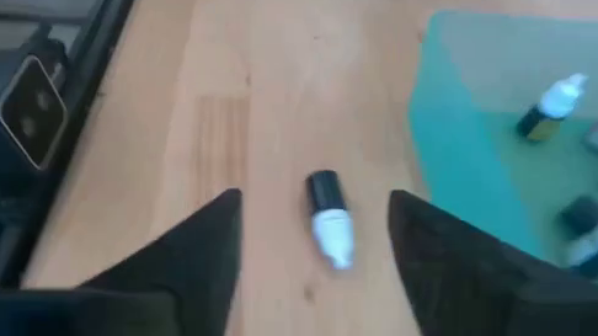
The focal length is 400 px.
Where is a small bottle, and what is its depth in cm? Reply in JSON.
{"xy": [539, 122], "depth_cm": 24.5}
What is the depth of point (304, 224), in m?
0.204
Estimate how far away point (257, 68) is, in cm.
28.1
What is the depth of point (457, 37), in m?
0.225
